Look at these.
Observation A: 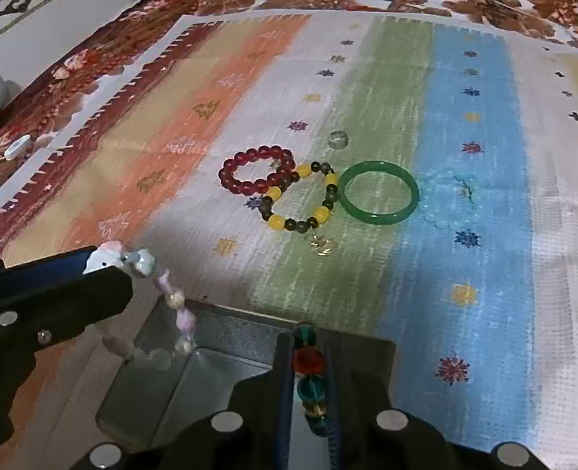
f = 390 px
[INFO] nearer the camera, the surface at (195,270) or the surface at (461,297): The surface at (461,297)
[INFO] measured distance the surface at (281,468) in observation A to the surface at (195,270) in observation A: 0.260 meters
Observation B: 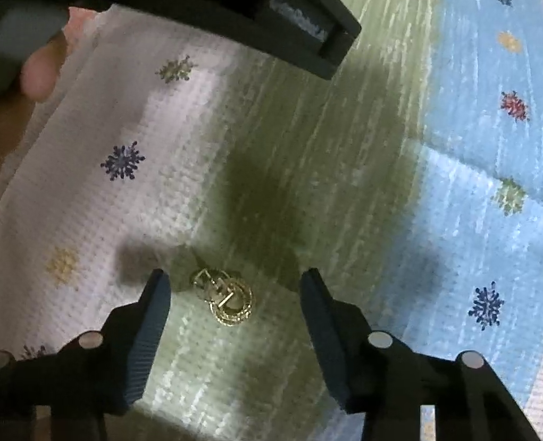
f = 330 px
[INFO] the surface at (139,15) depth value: 0.167 meters
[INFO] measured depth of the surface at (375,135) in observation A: 0.399 meters
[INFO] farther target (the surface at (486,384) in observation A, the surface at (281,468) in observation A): The surface at (486,384) in observation A
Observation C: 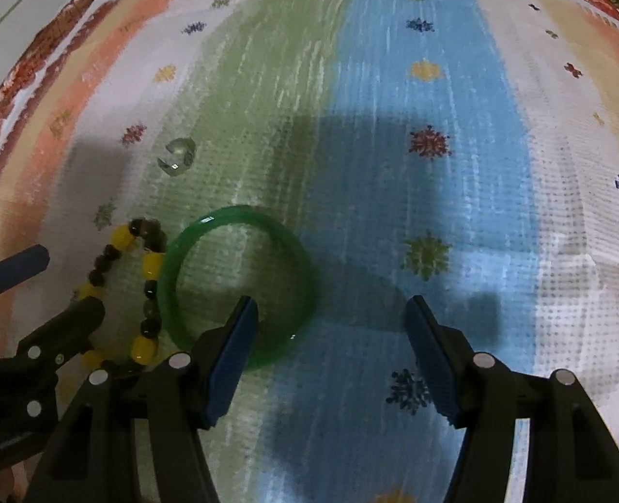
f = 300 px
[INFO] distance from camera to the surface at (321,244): 0.132 meters
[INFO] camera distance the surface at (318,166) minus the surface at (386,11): -0.031 meters
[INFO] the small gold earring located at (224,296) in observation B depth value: 0.132 meters
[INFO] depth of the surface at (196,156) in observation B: 0.145 meters
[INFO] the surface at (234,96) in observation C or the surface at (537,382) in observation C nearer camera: The surface at (537,382) in observation C
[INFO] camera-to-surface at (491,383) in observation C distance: 0.063 meters
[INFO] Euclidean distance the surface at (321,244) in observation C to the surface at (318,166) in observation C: 0.041 meters
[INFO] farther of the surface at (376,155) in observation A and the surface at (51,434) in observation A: The surface at (376,155) in observation A
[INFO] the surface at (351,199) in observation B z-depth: 0.141 meters
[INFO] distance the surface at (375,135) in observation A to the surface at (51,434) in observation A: 0.412 meters
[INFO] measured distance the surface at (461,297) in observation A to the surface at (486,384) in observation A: 0.070 meters
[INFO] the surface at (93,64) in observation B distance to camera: 0.161 meters
